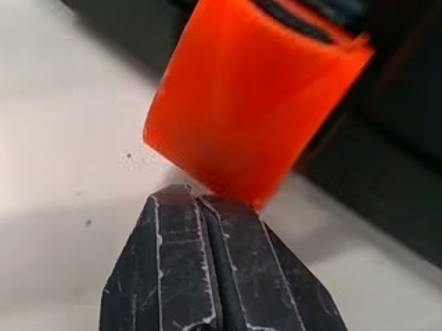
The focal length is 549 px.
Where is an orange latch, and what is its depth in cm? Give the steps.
Pixel: (252, 90)
Edges: (181, 33), (325, 122)
Size in the image = √((325 - 181)² + (122 - 33)²) = 169 px
Real size ≈ 2.6 cm
Depth = focal length · real size / size in the image = 549 · 2.6 / 169 = 8.4 cm
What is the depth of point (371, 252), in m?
0.113
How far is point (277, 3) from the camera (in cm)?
8.2
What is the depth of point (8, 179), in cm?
11.3
